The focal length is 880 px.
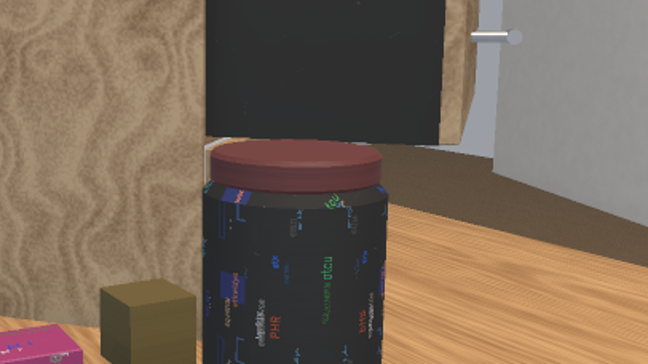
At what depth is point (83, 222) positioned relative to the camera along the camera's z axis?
1.969ft

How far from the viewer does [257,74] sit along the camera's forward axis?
1.875 feet

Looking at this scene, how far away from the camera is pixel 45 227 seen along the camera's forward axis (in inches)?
23.86

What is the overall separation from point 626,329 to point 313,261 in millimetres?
355

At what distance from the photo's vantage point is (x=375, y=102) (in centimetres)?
56.2

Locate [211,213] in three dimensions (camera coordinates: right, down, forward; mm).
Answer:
(-52, 15, 411)

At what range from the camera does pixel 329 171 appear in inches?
15.52

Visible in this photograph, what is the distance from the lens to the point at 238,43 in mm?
570

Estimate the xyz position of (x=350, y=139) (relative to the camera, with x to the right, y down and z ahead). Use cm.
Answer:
(1.6, -2.7, 56.8)

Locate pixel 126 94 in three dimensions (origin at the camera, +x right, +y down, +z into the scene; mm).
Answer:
(-131, -59, 579)

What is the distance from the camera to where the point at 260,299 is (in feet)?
1.31

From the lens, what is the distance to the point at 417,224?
3.239ft

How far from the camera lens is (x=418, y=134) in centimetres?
56.0
